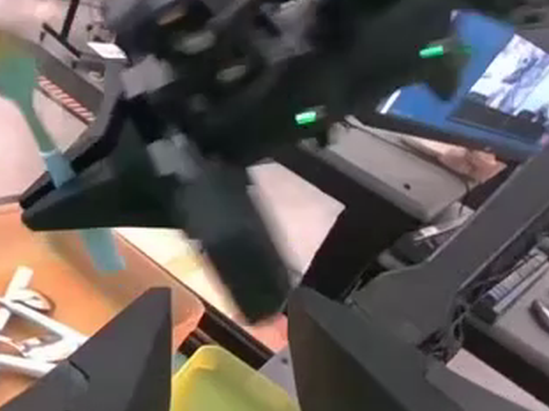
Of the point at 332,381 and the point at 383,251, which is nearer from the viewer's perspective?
the point at 332,381

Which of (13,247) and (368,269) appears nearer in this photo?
(13,247)

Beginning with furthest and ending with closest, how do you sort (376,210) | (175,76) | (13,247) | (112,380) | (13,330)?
(376,210), (13,247), (13,330), (175,76), (112,380)

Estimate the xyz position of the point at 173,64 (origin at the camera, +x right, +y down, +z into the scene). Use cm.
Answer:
(-3.8, -5.3, 21.1)

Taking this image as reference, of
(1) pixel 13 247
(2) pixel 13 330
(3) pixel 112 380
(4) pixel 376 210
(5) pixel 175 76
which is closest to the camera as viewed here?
(3) pixel 112 380

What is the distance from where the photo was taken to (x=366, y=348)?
0.08m

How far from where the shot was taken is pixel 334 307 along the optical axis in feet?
0.32

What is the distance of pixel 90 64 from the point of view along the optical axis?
162.13 inches

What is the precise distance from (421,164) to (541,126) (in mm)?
184

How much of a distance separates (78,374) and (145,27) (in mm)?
160

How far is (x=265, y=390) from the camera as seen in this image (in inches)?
17.35

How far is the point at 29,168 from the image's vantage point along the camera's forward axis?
8.203 feet

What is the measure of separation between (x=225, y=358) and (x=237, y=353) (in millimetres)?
108

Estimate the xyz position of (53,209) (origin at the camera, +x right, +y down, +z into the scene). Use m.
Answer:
(-0.099, 0.002, 0.244)

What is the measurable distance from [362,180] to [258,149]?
1.915ft

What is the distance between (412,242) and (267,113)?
642mm

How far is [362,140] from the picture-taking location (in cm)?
99.4

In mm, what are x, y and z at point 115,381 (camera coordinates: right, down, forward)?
(-19, 21, 66)

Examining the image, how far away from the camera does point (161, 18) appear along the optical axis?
7.72 inches

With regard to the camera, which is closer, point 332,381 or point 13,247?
point 332,381

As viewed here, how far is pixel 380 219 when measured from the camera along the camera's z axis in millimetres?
820

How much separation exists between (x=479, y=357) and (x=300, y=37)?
68.7 cm

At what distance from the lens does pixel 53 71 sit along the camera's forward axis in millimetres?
3748
